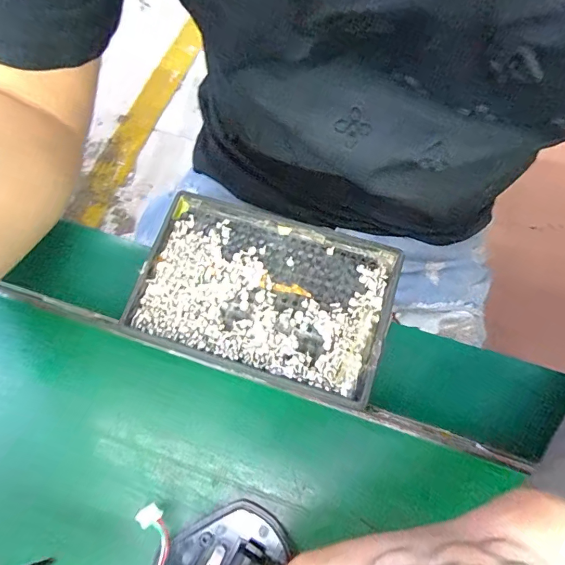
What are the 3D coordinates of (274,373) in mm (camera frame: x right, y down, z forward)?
(-4, 48, 211)

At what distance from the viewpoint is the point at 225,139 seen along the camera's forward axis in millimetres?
391

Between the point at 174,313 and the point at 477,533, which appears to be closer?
the point at 477,533

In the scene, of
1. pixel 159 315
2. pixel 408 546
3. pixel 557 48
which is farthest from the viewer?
pixel 159 315

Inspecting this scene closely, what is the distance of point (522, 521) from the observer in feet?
0.408

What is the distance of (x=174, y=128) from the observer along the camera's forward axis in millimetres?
1284

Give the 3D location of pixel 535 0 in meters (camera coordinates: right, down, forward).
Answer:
(0.099, -0.110, 0.156)

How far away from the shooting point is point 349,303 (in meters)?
0.222

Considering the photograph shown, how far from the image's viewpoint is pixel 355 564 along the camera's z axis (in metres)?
0.129

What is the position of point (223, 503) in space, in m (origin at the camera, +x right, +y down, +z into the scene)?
(-0.030, 0.111, 0.201)

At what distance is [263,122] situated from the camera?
1.051ft

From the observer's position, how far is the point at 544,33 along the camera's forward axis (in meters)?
0.166

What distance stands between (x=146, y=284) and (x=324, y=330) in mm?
104

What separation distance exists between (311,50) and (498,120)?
11.9cm

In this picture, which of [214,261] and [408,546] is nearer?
[408,546]

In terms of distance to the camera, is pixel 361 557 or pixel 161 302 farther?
pixel 161 302

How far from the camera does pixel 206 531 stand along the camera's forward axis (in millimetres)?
195

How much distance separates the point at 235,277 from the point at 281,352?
0.051 meters

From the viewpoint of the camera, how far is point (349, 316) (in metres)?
0.218

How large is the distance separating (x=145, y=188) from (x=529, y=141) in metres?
1.167

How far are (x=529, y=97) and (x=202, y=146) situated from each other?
12.55 inches

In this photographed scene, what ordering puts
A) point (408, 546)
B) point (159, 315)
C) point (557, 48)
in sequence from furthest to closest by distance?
point (159, 315) > point (557, 48) > point (408, 546)

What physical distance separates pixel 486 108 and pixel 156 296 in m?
0.218
